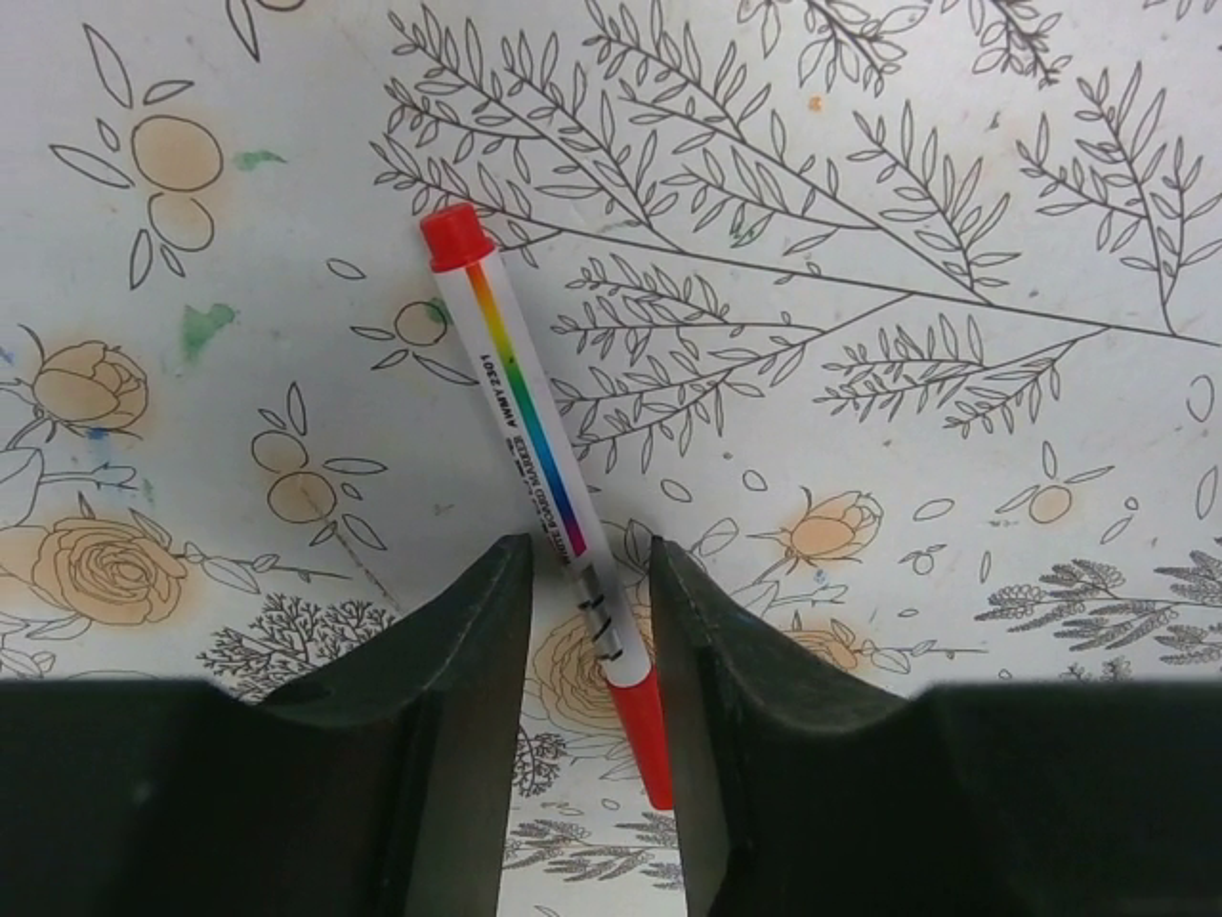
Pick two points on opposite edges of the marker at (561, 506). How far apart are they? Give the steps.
True span ≈ 1.0 cm
Edge pixels: (538, 516), (588, 496)
Span in the image = √((588 - 538)² + (516 - 496)²) = 54 px
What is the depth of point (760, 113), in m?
0.115
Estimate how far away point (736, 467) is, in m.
0.145
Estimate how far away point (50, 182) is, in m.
0.111
